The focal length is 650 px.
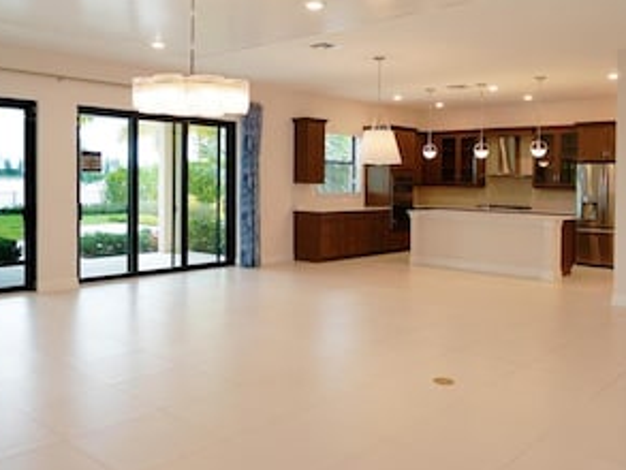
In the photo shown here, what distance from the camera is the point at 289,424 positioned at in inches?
143

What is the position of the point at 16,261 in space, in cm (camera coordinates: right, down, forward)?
(-353, 31, 773)

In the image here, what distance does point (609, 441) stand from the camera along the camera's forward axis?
11.3 ft

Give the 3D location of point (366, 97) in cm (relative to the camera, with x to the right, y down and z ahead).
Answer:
(93, -240, 1132)

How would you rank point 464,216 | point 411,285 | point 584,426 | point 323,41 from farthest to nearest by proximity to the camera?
point 464,216, point 411,285, point 323,41, point 584,426

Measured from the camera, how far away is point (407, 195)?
509 inches

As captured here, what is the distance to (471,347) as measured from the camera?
5.34 meters

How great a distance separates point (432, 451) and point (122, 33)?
5130 millimetres

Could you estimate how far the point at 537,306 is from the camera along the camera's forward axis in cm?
714

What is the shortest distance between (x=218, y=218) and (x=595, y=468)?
7.51 metres

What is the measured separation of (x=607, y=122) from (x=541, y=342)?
617cm

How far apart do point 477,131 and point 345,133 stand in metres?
2.61

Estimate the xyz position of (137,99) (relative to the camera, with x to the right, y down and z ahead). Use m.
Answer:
(-1.36, -1.06, 5.05)

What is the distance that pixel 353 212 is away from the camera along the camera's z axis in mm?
11297

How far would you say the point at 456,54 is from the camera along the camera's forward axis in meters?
7.33

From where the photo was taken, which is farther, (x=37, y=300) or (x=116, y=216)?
(x=116, y=216)

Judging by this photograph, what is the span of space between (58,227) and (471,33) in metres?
5.19

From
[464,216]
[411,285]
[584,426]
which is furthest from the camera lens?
[464,216]

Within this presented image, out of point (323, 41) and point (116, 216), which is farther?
point (116, 216)

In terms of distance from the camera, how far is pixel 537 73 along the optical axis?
8.50 metres

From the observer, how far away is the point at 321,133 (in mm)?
10687

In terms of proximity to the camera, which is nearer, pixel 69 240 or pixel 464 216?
pixel 69 240

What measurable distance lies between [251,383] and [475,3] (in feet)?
11.4
